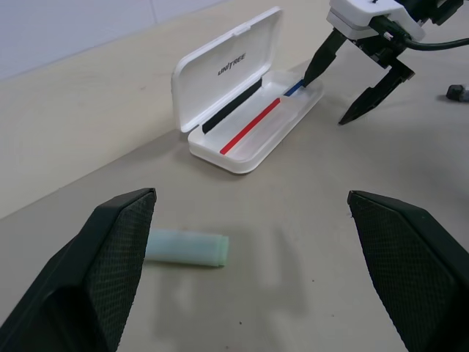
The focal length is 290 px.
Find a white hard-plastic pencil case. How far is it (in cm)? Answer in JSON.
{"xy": [235, 106], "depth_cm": 35.7}
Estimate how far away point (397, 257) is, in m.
0.074
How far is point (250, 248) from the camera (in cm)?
23.5
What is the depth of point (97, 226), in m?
0.069
